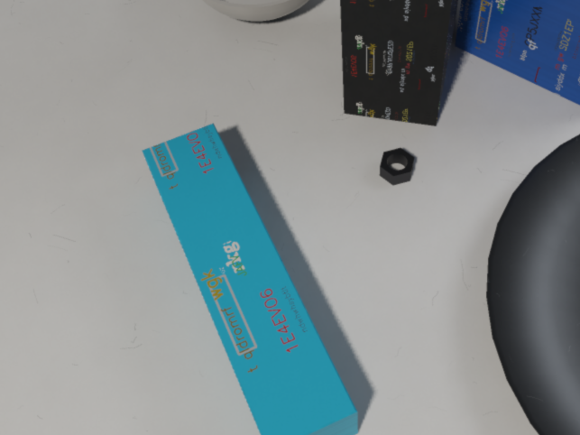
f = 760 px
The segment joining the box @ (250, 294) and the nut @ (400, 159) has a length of 14.0cm.
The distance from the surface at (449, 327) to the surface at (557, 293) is 6.1cm.
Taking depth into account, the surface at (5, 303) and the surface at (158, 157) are 12.2cm apart.
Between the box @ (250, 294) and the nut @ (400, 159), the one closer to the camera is the box.
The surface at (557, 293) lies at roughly 41.1cm from the camera.
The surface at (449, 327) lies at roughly 41.5cm from the camera.
